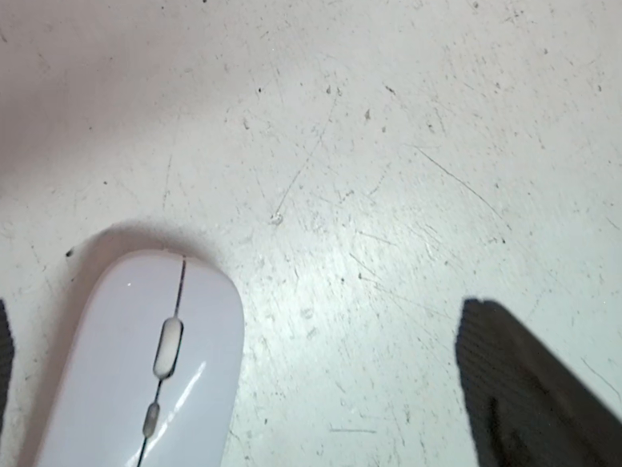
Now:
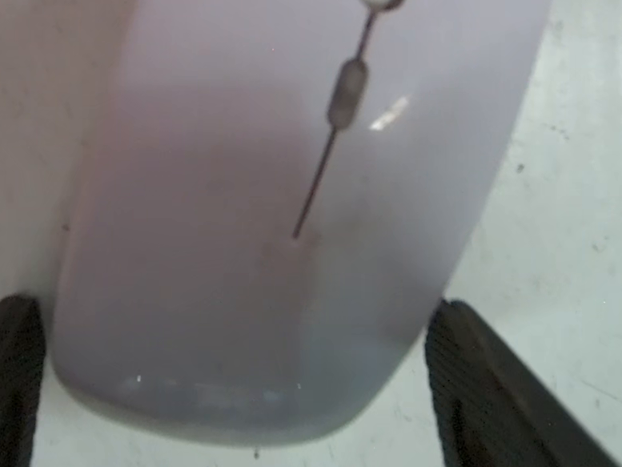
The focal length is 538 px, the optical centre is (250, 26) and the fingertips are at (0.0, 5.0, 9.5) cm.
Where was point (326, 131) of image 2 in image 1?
[142, 439]
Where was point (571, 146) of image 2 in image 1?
[289, 400]
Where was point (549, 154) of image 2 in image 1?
[278, 408]
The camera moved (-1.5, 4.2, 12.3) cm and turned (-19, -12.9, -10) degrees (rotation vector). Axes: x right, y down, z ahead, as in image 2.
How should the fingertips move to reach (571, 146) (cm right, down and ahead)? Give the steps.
Same point in image 1: (289, 400)
Lens distortion: small
Corrected for the turn = (289, 400) rotated by (19, 12.9, 10) degrees = (355, 195)
Parallax in x = 355 - 571 = -216 px
Pixels from centre = 355 - 250 = 105 px
Depth = (focal length × move right - pixels from centre × move ahead) / parallax = (538 × (-1.5) - 105 × 12.3) / (-216) = (-807 - 1291.5) / (-216) = -2098.5 / (-216) = 9.7 cm
Right of the camera ≈ 5.8 cm
Down from the camera ≈ 2.0 cm
Offset = (right, down, depth) - fingertips = (5.8, 2.0, 9.7) - (0.0, 5.0, 9.5) = (5.8, -3.0, 0.2) cm
If I closed now, would that point be between the fingertips? no
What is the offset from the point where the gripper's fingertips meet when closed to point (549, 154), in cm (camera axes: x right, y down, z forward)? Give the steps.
Same point in image 1: (278, 408)
Lens distortion: small
Corrected for the turn = (278, 408) rotated by (19, 12.9, 10) degrees = (345, 199)
Parallax in x = 345 - 549 = -204 px
Pixels from centre = 345 - 250 = 95 px
Depth = (focal length × move right - pixels from centre × move ahead) / parallax = (538 × (-1.5) - 95 × 12.3) / (-204) = (-807 - 1168.5) / (-204) = -1975.5 / (-204) = 9.7 cm
Right of the camera = (x - centre x) × depth / focal length = (549 - 250) × 9.7 / 538 = 5.4 cm
Down from the camera = (y - centre y) × depth / focal length = (154 - 26) × 9.7 / 538 = 2.3 cm
Offset = (right, down, depth) - fingertips = (5.4, 2.3, 9.7) - (0.0, 5.0, 9.5) = (5.4, -2.7, 0.2) cm
If I closed now, would that point be between the fingertips? no
